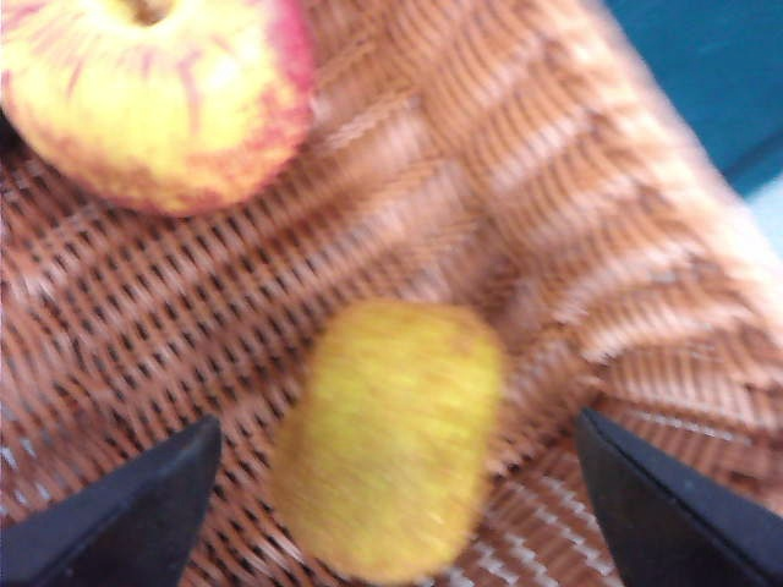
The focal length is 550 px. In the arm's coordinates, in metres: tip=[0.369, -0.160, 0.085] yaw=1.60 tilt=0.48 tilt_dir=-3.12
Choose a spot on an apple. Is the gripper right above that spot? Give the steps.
Apple: pixel (169, 104)
Going straight down, the gripper lands at: (405, 426)
Offset right in the image ≈ -0.047 m
Offset up in the image ≈ 0.066 m
Image right, in the arm's axes = (cos(yaw), sin(yaw)) = (cos(1.60), sin(1.60)) = (-0.029, 1.000)
Image up, in the arm's axes = (-sin(yaw), cos(yaw)) = (-1.000, -0.029)
Move = offset right * image right + offset up * image up = -0.047 * (-0.029, 1.000) + 0.066 * (-1.000, -0.029) = (-0.065, -0.049) m
Goal = tip + move = (0.369, -0.160) + (-0.065, -0.049) = (0.304, -0.209) m
Distance to move = sqrt((-0.065)^2 + (-0.049)^2) = 0.081 m
Lined up (within 0.02 m)? 0.081 >= 0.02, so no
